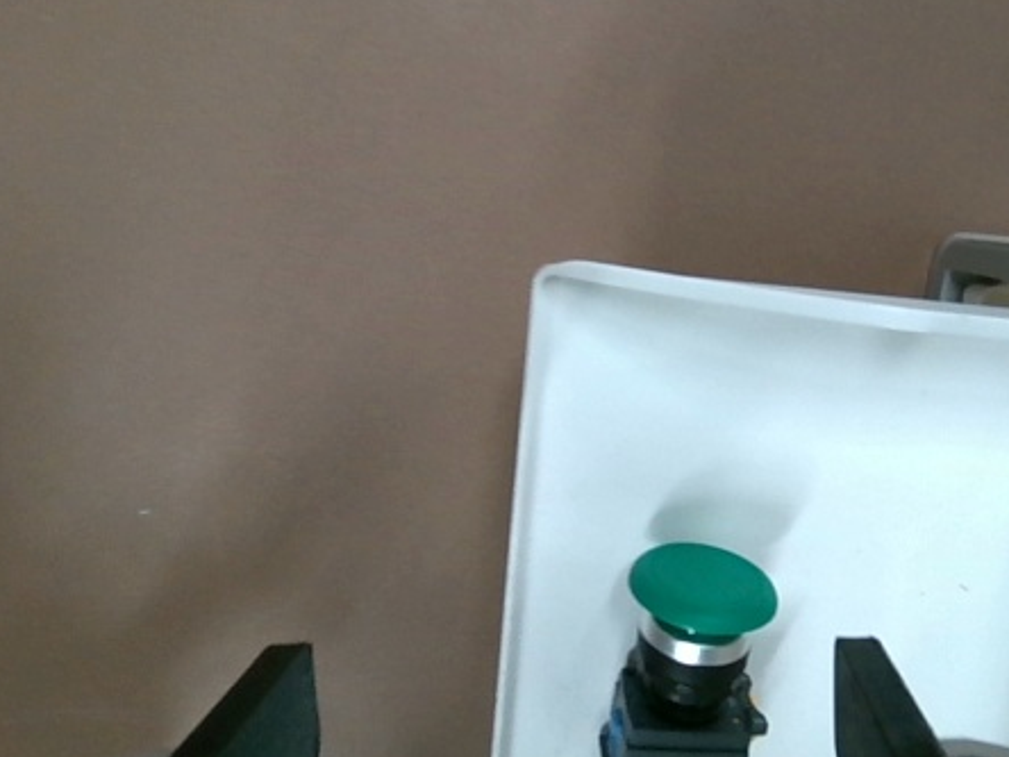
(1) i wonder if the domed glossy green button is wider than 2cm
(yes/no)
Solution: Yes
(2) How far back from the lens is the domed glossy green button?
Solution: That's 22.3cm.
